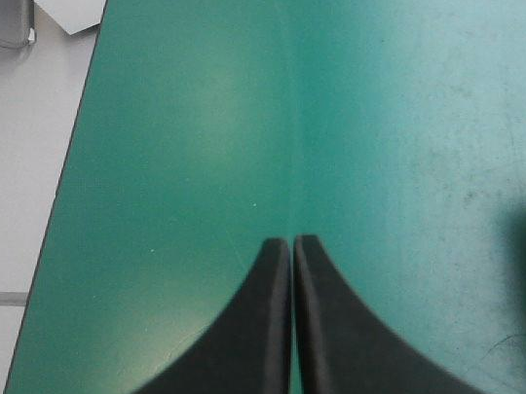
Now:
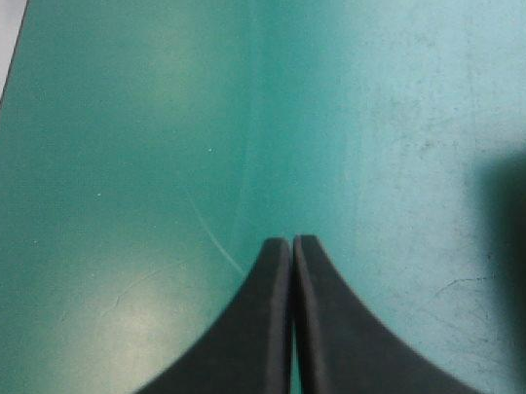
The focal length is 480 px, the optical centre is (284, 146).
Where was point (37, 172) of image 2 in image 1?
[95, 231]
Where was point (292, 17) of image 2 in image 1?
[329, 75]
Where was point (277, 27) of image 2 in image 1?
[315, 85]
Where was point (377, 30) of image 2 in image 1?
[412, 83]
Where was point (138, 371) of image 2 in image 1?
out of view
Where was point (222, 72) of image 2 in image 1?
[264, 129]
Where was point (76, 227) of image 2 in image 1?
[131, 283]
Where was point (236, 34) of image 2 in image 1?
[276, 93]
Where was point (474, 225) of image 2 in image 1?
[525, 277]
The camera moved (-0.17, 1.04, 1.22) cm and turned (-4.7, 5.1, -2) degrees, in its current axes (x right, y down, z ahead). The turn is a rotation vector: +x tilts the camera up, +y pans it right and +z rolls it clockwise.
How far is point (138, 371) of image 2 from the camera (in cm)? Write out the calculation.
Same point in image 1: out of view, so can't triangulate
Depth by eye ≈ 29.8 cm
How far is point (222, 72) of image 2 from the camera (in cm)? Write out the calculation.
Same point in image 1: (264, 129)
Lens distortion: small
Corrected for the turn = (264, 129) rotated by (4.7, -5.1, 2) degrees = (222, 88)
Parallax in y = 88 − 72 = 16 px
Pixels from centre = 88 − 146 = -58 px
Depth = (focal length × move down − pixels from centre × move ahead) / parallax = (480 × 1.04 − (-58) × 1.22) / 16 = (499.2 − (-70.76)) / 16 = 569.96 / 16 = 35.6 cm
